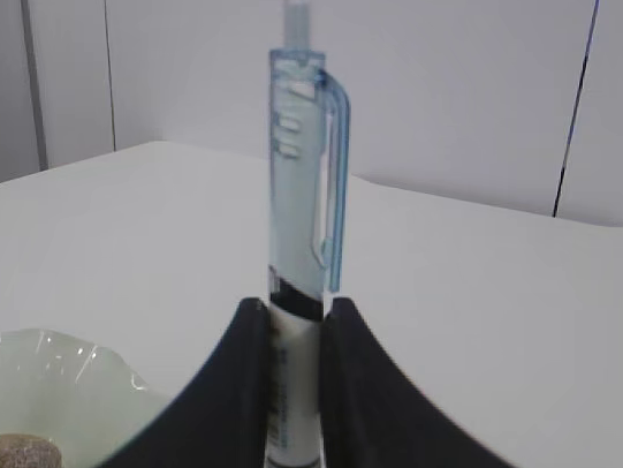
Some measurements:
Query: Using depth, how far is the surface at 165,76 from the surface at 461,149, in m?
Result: 0.563
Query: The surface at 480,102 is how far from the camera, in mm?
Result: 802
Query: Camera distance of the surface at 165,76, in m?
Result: 1.042
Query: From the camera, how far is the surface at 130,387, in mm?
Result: 324
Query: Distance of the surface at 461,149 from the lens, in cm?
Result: 83.6
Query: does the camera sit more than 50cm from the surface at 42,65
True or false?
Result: true
